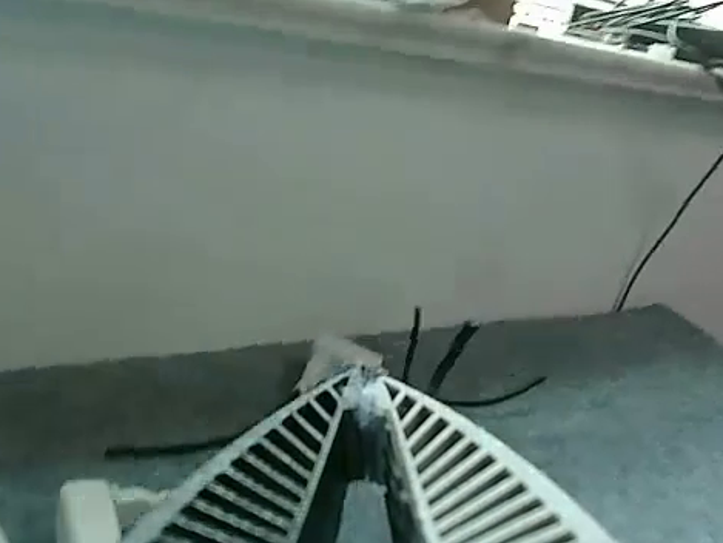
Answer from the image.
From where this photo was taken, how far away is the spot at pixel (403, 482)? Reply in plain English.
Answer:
The estimated depth of the spot at pixel (403, 482) from the camera is 10.2cm.
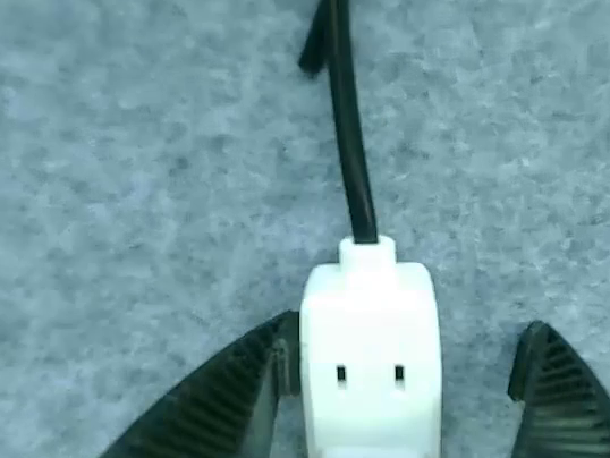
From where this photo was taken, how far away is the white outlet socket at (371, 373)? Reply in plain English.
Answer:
The estimated depth of the white outlet socket at (371, 373) from the camera is 10.6cm.
